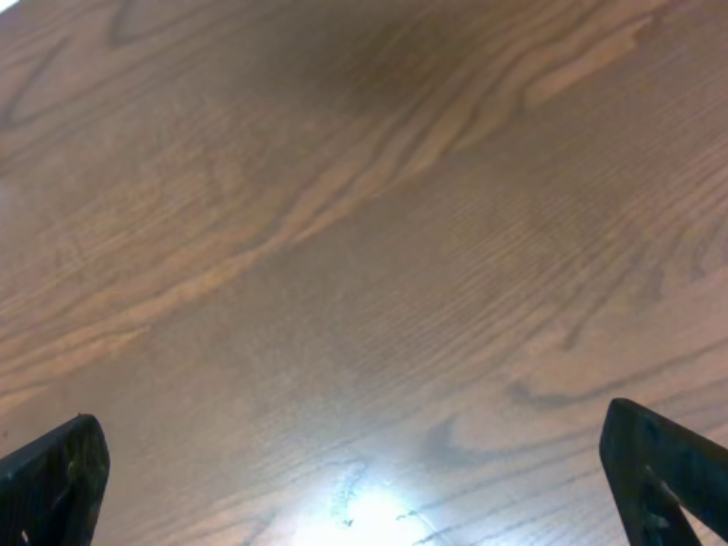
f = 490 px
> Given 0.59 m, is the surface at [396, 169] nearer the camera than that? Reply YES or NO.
YES
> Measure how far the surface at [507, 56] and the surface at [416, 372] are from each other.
roughly 0.269 m
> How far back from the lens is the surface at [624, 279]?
It's 0.383 m away.
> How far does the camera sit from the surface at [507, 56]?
0.410 m or so.
